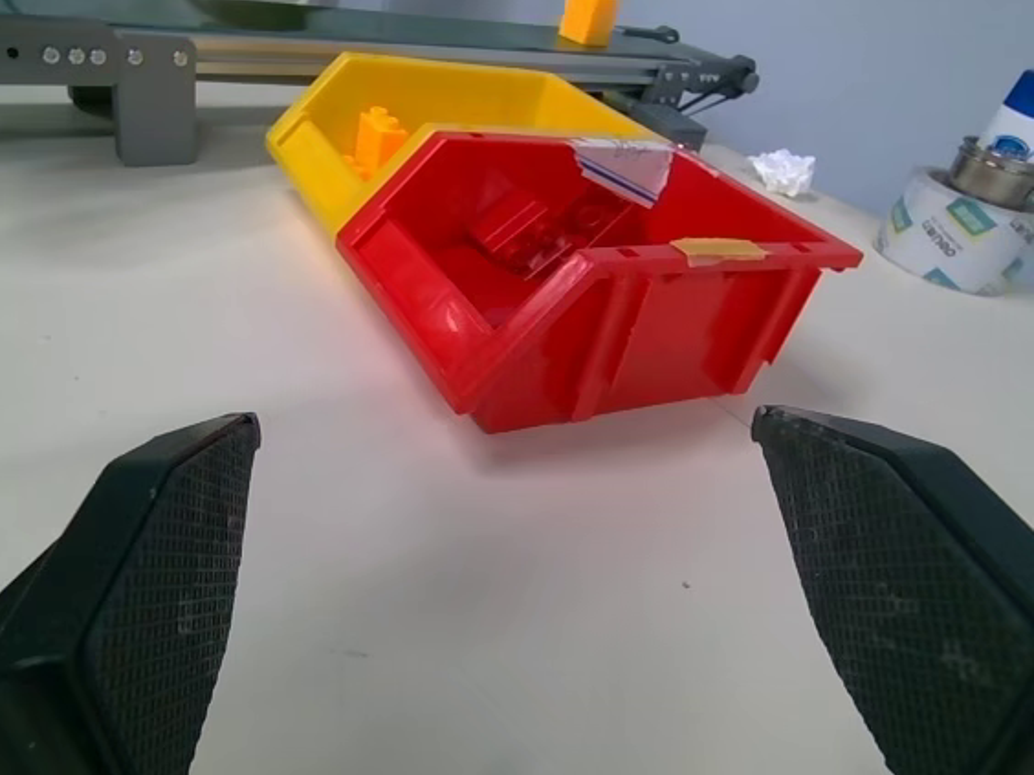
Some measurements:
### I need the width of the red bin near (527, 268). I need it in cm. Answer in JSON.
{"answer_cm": 18.6}

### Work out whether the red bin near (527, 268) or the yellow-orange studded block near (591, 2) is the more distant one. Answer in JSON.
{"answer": "yellow-orange studded block"}

